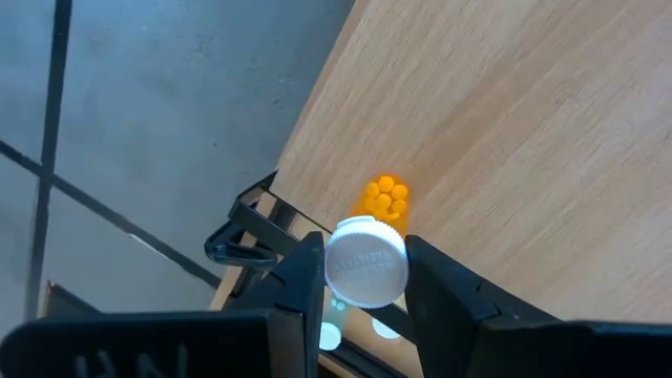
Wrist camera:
### Tell me the distance from the camera to point column 632, row 350.
Approximately 3.5 centimetres

### Tell me the distance from the camera to point column 390, row 165.
Approximately 14.7 centimetres

### Tell me the distance from the camera to point column 414, row 186.
Approximately 14.8 centimetres

### Tell me the distance from the camera to point column 372, row 71.
Approximately 13.5 centimetres

### Tell me the distance from the camera to point column 29, row 95.
Approximately 137.0 centimetres

### Tell me the distance from the camera to point column 77, row 144.
Approximately 137.4 centimetres

### Where along the depth axis is point column 202, row 41, counting from the camera?
Approximately 105.0 centimetres

